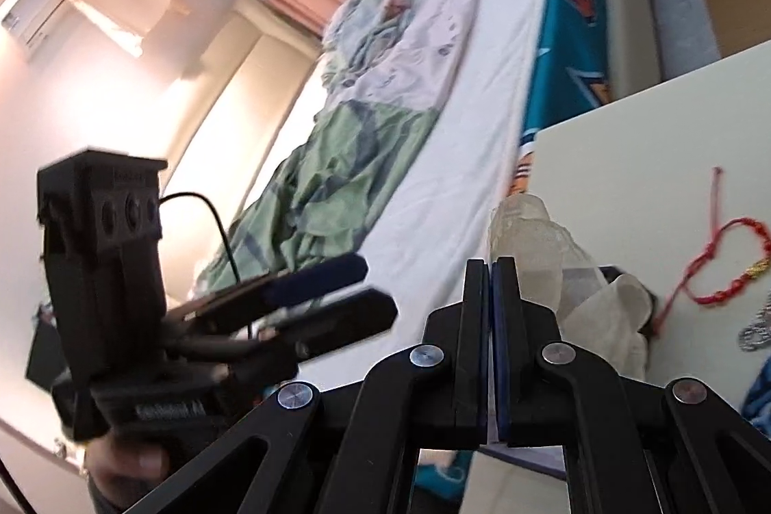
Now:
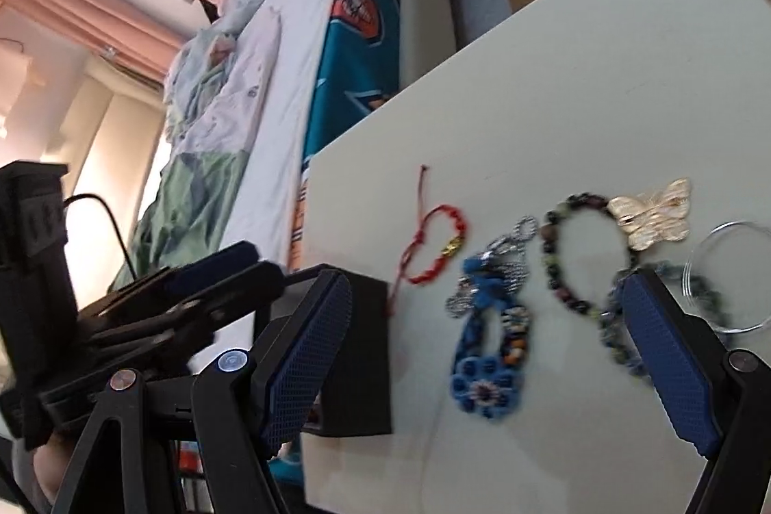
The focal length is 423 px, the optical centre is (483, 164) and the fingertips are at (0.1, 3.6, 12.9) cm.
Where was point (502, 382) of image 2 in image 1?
out of view
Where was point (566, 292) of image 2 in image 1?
out of view
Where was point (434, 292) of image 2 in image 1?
[722, 317]
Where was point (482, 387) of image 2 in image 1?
out of view
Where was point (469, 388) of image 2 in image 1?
out of view
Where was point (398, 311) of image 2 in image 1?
[666, 333]
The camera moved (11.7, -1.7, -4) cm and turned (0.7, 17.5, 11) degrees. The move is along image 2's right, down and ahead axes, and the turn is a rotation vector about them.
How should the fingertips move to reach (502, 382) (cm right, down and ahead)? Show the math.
Same point in image 1: out of view, so can't triangulate
Estimated depth ≈ 20.5 cm
Right of the camera ≈ 1.0 cm
Down from the camera ≈ 11.7 cm
Offset = (right, down, depth) - fingertips = (1.0, 11.7, 20.5) - (0.1, 3.6, 12.9) = (0.9, 8.1, 7.6) cm
If I closed now, would that point be between the fingertips? no
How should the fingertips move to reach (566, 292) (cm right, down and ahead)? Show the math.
Same point in image 1: out of view, so can't triangulate
Estimated depth ≈ 21.2 cm
Right of the camera ≈ 4.3 cm
Down from the camera ≈ 6.7 cm
Offset = (right, down, depth) - fingertips = (4.3, 6.7, 21.2) - (0.1, 3.6, 12.9) = (4.2, 3.1, 8.3) cm
If I closed now, would that point be between the fingertips? no
